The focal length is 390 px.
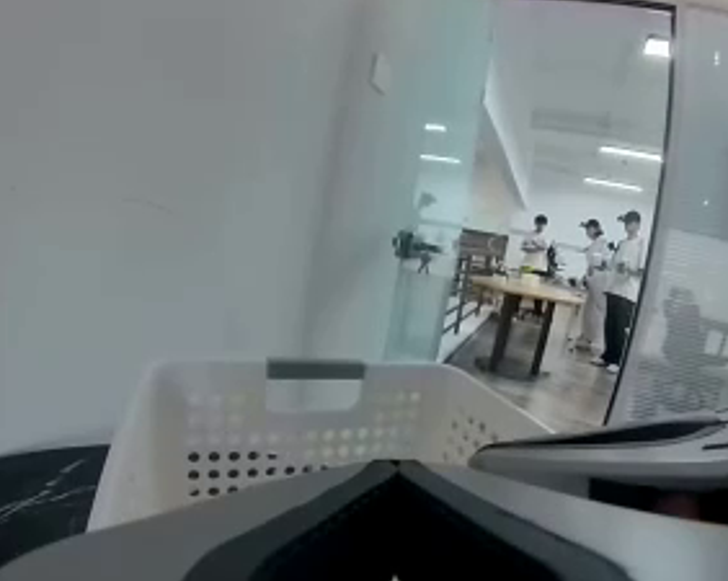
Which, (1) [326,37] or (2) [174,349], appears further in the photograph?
(1) [326,37]

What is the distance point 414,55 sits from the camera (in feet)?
3.544

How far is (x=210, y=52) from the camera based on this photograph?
1.690ft

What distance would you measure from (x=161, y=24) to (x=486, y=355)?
3.418 metres

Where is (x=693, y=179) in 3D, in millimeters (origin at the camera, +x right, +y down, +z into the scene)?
(1404, -467, 1310)

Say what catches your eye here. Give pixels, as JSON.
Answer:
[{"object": "basket", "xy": [274, 404]}]

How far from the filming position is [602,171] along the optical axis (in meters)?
2.141

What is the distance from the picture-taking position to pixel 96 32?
36.4cm

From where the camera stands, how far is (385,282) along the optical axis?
1.280 metres

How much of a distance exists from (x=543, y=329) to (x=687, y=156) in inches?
74.34

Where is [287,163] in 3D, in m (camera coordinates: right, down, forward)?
(-0.152, -0.248, 0.741)

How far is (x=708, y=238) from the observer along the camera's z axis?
51.70 inches

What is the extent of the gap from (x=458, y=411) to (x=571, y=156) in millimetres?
2518

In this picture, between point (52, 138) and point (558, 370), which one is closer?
point (52, 138)

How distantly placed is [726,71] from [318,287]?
6.420 feet

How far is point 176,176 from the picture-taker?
531 mm

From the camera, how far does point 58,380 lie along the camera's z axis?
430 millimetres

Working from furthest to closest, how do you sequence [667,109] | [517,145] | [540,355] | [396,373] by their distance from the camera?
[540,355] → [517,145] → [667,109] → [396,373]
